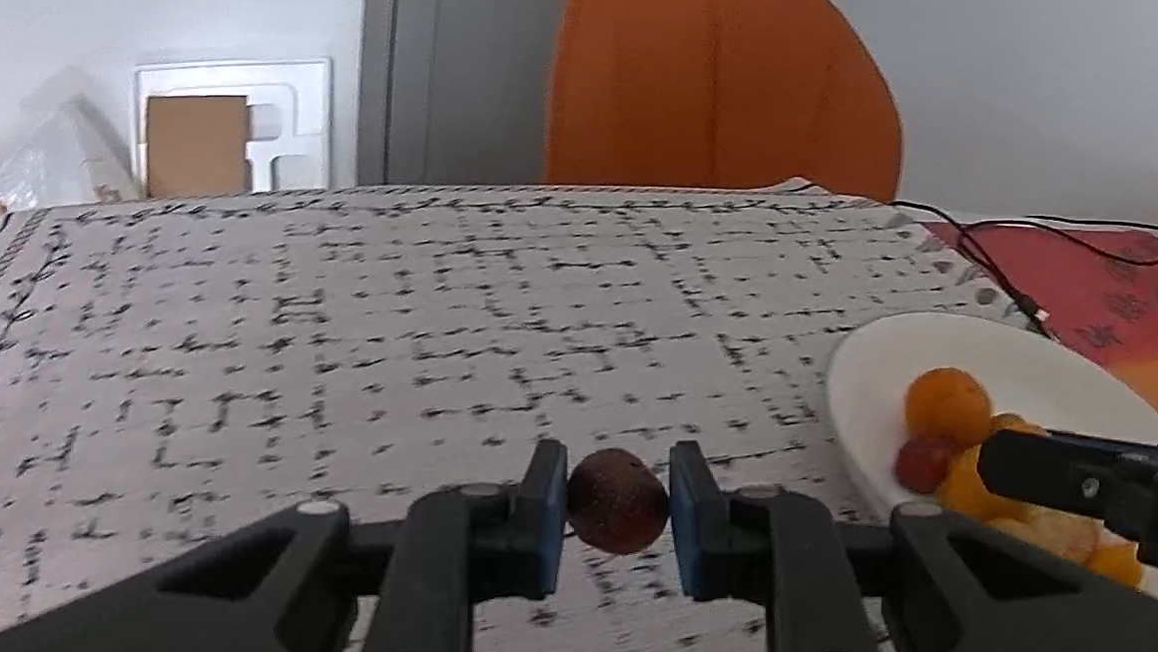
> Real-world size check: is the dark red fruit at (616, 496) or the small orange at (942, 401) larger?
the small orange
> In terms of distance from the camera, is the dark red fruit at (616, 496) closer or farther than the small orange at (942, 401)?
closer
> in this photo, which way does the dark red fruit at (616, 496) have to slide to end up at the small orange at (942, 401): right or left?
right
